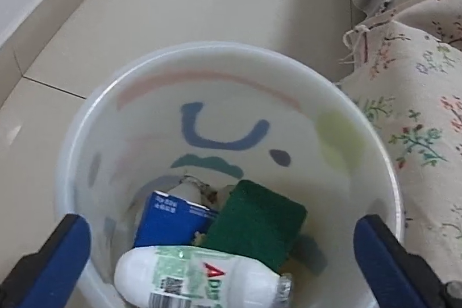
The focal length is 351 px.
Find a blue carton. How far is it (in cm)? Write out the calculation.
Position in the image: (168, 220)
Edges: (141, 216), (196, 235)
Apparent size = sqrt((196 - 141)^2 + (235 - 216)^2) = 58 px
Real size ≈ 4.4 cm
Depth = focal length * real size / apparent size = 351 * 4.4 / 58 = 26.6 cm
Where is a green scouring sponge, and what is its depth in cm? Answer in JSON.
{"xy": [255, 223], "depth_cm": 24.8}
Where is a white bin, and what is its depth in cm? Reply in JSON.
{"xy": [372, 132], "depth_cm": 20.4}
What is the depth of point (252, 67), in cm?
22.4
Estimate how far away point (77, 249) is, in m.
0.095
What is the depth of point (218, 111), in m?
0.260
